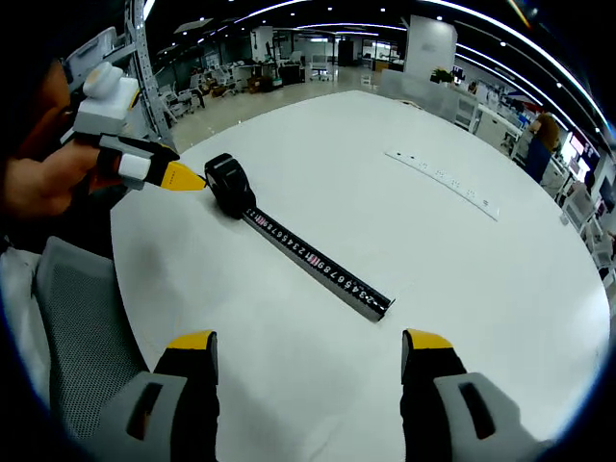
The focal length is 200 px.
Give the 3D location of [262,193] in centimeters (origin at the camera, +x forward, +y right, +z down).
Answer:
(32.9, -8.5, -7.4)

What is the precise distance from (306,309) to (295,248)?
7.5 cm

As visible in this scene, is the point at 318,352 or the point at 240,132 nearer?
the point at 318,352

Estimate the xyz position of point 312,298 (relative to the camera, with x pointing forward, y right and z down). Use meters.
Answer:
(0.222, -0.001, 0.068)

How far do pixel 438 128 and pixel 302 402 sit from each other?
0.863 metres

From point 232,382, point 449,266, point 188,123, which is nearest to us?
point 232,382

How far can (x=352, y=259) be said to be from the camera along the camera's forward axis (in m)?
0.253

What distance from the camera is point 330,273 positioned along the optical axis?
22.6 centimetres

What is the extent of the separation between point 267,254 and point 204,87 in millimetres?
5948

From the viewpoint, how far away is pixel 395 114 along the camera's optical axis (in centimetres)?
61.9

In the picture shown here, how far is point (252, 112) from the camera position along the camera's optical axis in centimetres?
276.8

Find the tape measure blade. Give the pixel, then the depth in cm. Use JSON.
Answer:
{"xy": [318, 263], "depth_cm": 23.5}

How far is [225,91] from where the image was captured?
3.761 meters

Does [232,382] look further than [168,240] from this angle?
No

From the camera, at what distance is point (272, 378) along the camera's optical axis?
0.549 ft

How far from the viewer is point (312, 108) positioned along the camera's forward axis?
614 mm

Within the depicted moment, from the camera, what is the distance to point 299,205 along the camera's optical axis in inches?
12.22

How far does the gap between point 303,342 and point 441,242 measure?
0.242 m
